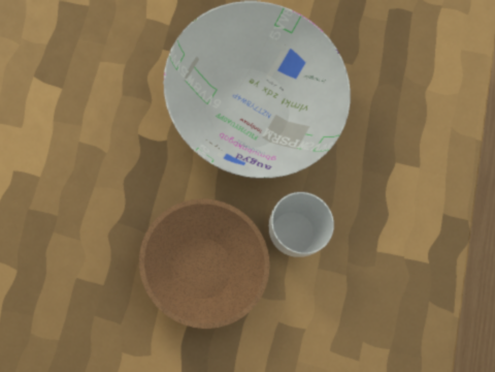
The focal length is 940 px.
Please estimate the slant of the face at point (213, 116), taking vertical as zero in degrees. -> 88
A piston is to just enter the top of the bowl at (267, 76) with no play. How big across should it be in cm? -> 16.3
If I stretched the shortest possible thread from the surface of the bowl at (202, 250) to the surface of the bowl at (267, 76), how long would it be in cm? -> 2.7
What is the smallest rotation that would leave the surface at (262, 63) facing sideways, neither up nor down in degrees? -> 52
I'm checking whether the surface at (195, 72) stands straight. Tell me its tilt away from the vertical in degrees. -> 47
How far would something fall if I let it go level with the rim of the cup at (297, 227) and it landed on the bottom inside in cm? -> 3.7
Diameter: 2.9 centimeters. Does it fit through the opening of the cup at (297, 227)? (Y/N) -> Y
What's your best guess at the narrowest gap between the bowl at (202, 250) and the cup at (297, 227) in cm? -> 0.8
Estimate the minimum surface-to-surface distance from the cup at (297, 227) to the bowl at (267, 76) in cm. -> 1.7
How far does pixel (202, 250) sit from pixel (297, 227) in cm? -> 8.9
